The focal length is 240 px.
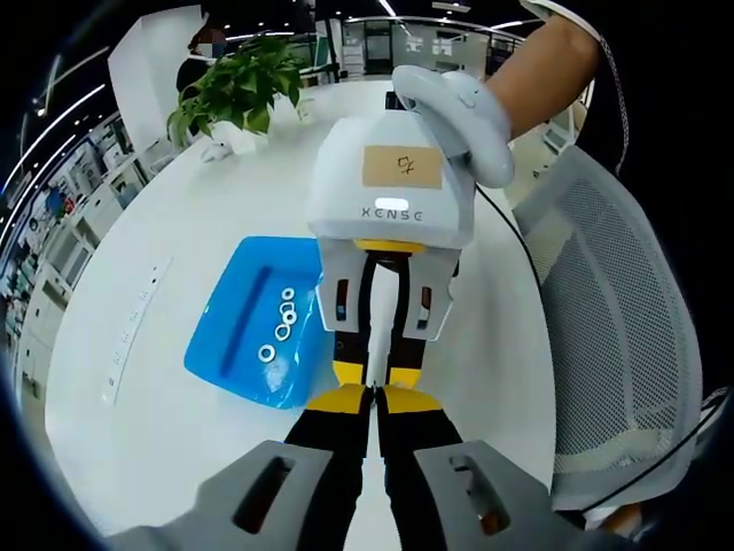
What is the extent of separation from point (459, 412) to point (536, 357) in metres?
0.106

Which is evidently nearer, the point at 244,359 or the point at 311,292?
the point at 244,359

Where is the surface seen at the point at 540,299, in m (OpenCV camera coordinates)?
(0.209, 0.027, 0.247)

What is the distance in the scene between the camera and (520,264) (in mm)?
279

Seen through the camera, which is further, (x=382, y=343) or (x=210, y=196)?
(x=210, y=196)

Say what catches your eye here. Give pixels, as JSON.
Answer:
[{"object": "leafy plant", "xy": [234, 86]}, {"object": "tweezers", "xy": [375, 333]}]

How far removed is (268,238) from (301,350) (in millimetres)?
139

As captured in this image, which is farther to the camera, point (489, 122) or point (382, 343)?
point (382, 343)

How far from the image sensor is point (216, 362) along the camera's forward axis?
207 mm

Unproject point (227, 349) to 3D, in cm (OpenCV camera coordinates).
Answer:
(-15.8, 8.0, 22.4)

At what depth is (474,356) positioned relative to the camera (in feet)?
0.710

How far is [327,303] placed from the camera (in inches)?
5.98

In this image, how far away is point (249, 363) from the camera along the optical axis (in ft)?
0.716

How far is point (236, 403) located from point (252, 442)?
0.044 meters

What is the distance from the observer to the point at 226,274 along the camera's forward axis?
22.8 cm

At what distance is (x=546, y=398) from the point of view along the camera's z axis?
177mm

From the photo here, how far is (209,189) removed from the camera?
45.2 cm

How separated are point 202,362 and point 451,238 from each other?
0.244 m
